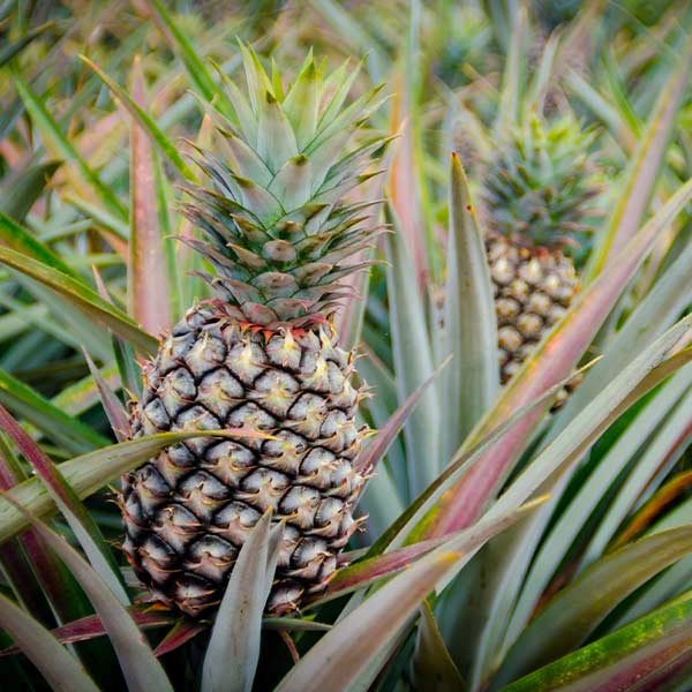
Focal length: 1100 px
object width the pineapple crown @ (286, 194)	4.2 inches
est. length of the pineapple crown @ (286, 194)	6.1 inches
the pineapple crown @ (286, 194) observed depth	24.0 inches
